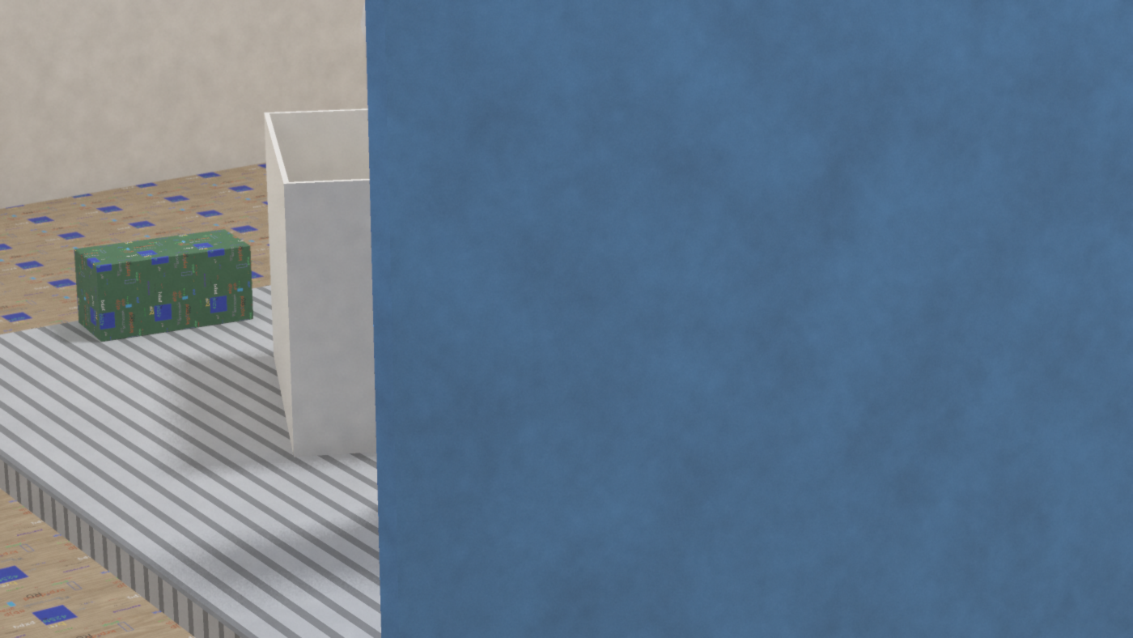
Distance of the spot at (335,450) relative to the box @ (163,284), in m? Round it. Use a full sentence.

Going straight from the box @ (163,284) to the spot at (335,450) covers 0.4 m.

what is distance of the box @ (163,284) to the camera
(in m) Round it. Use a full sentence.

The box @ (163,284) has a depth from the camera of 2.1 m.

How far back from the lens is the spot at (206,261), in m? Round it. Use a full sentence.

Relative to the camera, the spot at (206,261) sits at a depth of 2.1 m.

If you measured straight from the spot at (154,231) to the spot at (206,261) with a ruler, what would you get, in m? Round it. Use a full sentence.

The distance separating the spot at (154,231) and the spot at (206,261) is roughly 3.2 m.

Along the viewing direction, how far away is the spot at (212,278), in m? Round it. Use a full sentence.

The distance between the camera and the spot at (212,278) comes out to 2.1 m.

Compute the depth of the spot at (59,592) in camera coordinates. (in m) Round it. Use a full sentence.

The spot at (59,592) lies at roughly 3.4 m from the camera.

